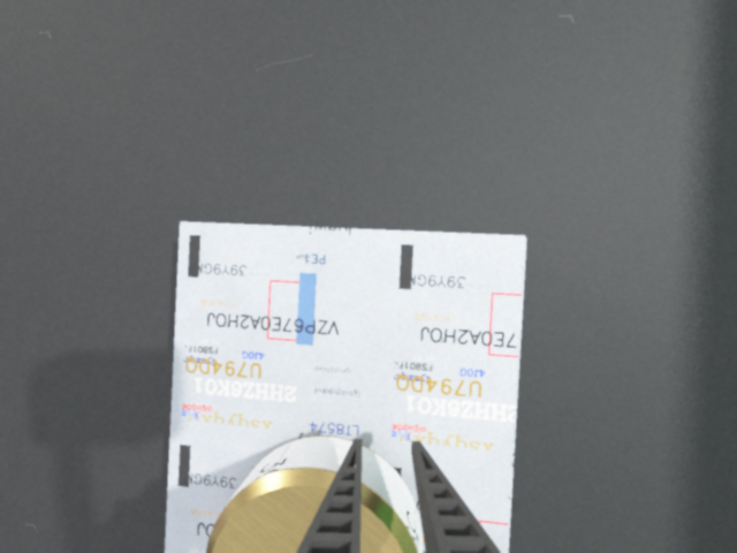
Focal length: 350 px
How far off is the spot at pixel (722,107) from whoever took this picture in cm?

17.1

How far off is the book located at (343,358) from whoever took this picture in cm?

16.3

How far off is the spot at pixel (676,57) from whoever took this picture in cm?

17.3

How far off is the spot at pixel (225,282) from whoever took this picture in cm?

16.8

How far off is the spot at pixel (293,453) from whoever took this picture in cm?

14.7

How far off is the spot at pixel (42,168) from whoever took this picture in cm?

20.8

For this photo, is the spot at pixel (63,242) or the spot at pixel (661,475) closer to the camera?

spot at pixel (661,475)

